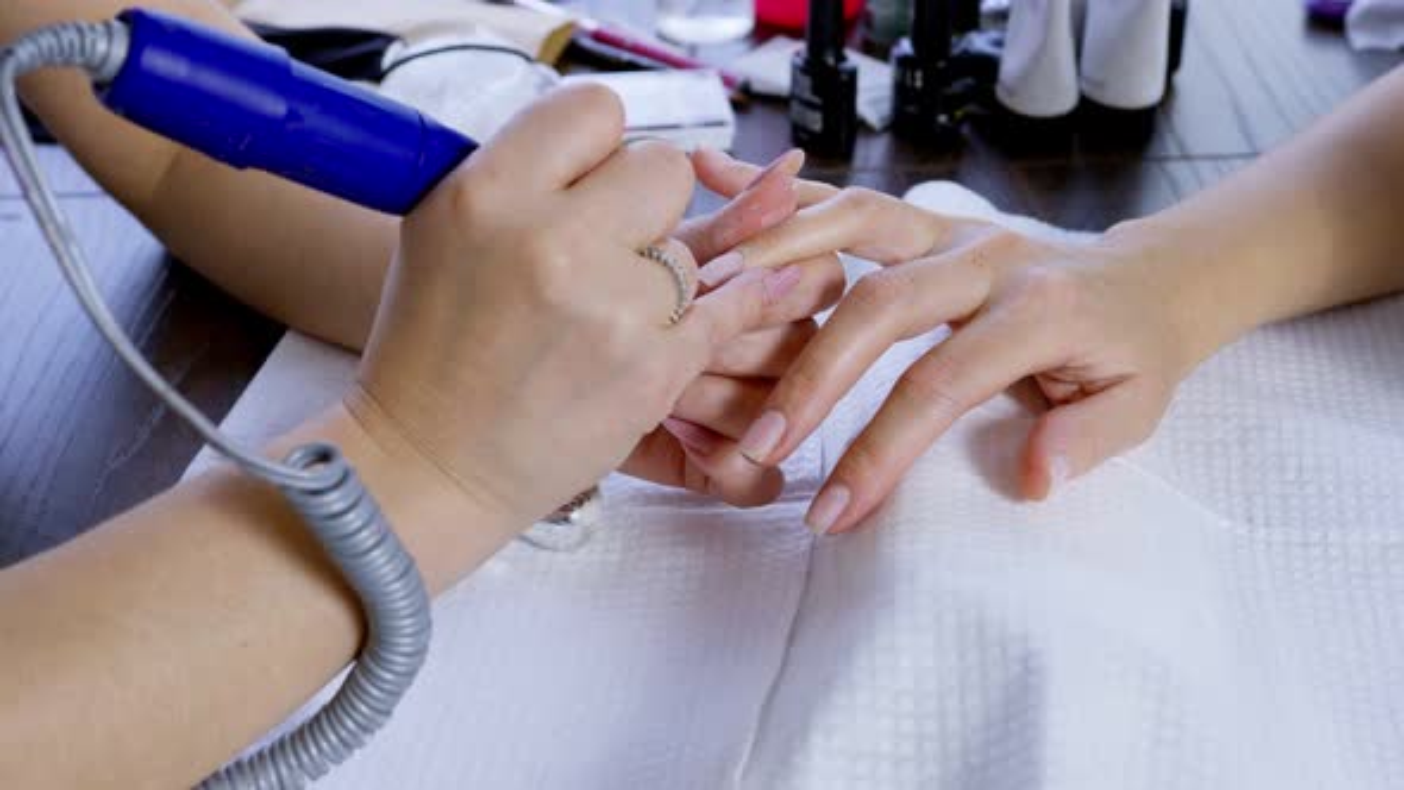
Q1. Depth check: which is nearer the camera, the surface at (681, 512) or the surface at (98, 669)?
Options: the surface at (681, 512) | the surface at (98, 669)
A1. the surface at (98, 669)

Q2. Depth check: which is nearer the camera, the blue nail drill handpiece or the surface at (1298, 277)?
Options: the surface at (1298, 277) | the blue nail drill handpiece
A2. the blue nail drill handpiece

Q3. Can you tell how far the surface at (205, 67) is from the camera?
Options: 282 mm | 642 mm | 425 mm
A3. 642 mm

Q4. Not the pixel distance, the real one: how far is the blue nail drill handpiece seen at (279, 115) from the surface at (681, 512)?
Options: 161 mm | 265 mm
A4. 265 mm

